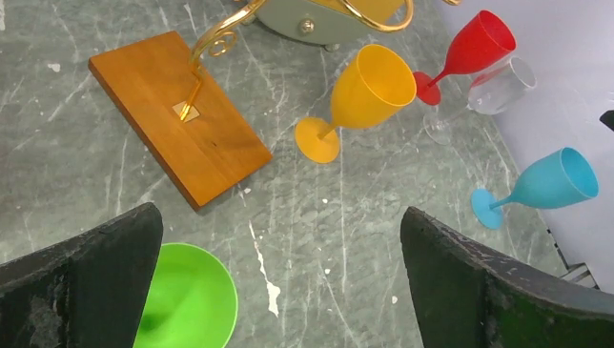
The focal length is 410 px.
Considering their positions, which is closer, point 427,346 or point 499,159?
point 427,346

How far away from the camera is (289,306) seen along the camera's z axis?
18.74 inches

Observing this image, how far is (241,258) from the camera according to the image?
46.9 cm

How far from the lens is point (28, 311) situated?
2.91 inches

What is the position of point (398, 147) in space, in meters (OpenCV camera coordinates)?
(0.149, -0.044, 0.678)

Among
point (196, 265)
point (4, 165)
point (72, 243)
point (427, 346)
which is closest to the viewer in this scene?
point (72, 243)

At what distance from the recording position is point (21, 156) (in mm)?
395

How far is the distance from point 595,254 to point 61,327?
0.93 meters

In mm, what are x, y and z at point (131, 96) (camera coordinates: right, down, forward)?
(-199, -87, 455)

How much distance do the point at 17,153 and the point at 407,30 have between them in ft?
2.35

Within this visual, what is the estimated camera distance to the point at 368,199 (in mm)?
600

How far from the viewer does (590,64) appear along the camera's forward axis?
0.75 metres

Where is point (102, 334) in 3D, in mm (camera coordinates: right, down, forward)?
(-52, 41, 103)

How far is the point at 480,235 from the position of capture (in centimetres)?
69.3

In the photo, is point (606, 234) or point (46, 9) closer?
point (46, 9)

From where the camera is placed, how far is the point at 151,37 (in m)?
0.50

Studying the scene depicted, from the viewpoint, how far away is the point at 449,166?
724 millimetres

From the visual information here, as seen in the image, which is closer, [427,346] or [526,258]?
[427,346]

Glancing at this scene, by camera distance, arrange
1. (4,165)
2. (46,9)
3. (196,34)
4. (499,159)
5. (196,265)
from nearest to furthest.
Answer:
(196,265) < (4,165) < (46,9) < (196,34) < (499,159)

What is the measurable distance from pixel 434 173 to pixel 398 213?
126 mm

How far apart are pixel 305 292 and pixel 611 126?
1.173 feet

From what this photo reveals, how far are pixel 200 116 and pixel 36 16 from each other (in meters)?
0.22

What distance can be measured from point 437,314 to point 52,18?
1.756ft
